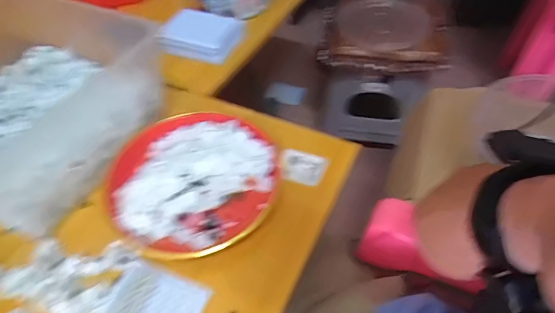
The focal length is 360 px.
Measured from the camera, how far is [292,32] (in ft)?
4.98

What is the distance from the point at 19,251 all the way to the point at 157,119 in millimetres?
228

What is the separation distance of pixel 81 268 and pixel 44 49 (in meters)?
0.35

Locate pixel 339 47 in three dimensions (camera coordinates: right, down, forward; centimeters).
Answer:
(14.3, -25.1, 84.1)

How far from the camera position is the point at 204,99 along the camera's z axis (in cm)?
56.4

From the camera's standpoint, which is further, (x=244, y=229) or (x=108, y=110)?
(x=108, y=110)

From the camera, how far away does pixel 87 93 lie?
0.51 meters

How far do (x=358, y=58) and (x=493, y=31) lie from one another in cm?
63.0

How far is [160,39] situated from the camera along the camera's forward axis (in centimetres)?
60.9

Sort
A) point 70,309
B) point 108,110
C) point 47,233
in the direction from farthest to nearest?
point 108,110 → point 47,233 → point 70,309

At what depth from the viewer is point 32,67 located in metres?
0.53

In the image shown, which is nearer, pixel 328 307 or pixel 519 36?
pixel 328 307

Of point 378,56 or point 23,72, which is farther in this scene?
point 378,56

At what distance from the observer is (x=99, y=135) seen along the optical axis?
462mm

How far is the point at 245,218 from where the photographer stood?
0.43 metres

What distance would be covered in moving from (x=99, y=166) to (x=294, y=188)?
243 mm

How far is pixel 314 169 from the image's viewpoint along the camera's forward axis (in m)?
0.48

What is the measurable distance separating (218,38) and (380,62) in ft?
1.33

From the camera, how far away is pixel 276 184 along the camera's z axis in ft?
1.51

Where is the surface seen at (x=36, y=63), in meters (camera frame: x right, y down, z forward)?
(-0.352, -0.136, 0.533)

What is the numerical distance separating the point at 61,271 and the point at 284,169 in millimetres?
272

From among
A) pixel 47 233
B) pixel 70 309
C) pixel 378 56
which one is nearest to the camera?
pixel 70 309

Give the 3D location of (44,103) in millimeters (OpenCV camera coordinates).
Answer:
(-328, -75, 513)
